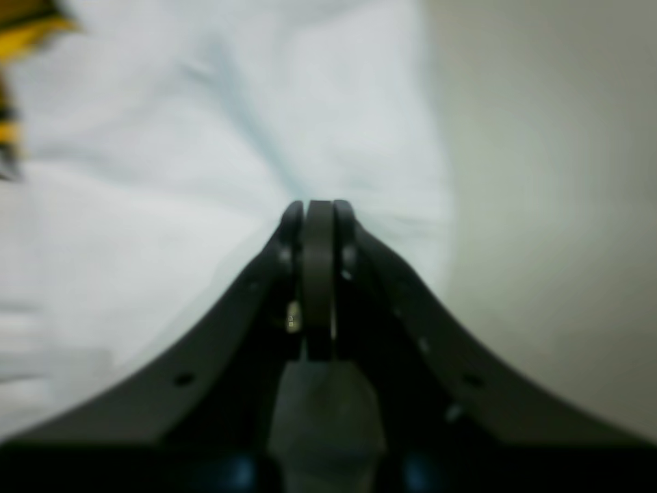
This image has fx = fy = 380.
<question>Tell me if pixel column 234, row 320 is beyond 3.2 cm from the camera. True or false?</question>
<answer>True</answer>
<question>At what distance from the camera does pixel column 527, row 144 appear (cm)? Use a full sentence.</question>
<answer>Pixel column 527, row 144 is at a depth of 15 cm.</answer>
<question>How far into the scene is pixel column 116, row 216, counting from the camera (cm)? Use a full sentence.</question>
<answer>The z-distance from the camera to pixel column 116, row 216 is 14 cm.</answer>
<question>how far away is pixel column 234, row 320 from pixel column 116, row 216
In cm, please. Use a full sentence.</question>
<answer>Measured in 3D, the distance from pixel column 116, row 216 to pixel column 234, row 320 is 9 cm.</answer>
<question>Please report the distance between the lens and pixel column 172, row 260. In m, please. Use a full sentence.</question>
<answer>Pixel column 172, row 260 sits 0.14 m from the camera.</answer>
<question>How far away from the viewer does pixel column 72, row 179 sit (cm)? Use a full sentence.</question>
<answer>The depth of pixel column 72, row 179 is 14 cm.</answer>
